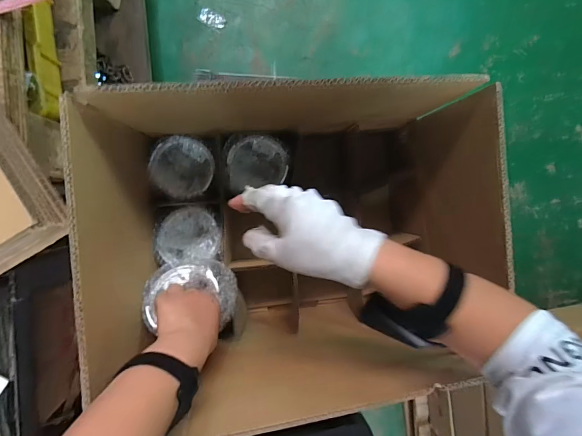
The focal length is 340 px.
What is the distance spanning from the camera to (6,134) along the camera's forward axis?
14.82 inches

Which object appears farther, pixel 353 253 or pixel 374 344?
pixel 374 344

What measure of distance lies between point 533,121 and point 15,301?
1.592 meters

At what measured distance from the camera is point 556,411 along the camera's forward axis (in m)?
0.241

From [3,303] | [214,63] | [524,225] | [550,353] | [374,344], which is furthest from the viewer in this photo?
[524,225]

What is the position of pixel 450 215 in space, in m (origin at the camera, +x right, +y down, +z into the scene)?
(0.238, -0.005, 0.497)

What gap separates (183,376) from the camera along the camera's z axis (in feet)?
1.187

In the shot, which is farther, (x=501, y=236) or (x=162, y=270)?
(x=162, y=270)

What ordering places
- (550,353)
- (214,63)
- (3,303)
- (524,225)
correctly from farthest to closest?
1. (524,225)
2. (214,63)
3. (3,303)
4. (550,353)

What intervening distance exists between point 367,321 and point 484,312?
4.44 inches

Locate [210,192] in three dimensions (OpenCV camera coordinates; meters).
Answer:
(-0.126, -0.042, 0.550)

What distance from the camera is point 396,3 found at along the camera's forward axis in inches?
47.92

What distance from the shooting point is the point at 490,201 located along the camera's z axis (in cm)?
40.3

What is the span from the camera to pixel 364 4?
1.234 metres

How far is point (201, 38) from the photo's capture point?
1.150m

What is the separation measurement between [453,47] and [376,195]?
99.1cm

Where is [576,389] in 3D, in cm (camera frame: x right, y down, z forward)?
(20.7, 12.3, 24.4)

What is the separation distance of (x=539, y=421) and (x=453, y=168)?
0.319 meters

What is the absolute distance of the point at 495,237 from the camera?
405 mm

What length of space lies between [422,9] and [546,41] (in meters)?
0.532

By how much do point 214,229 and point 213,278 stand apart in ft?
0.292

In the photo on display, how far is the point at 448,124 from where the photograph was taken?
47.3 cm

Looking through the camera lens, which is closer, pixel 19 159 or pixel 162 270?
pixel 19 159
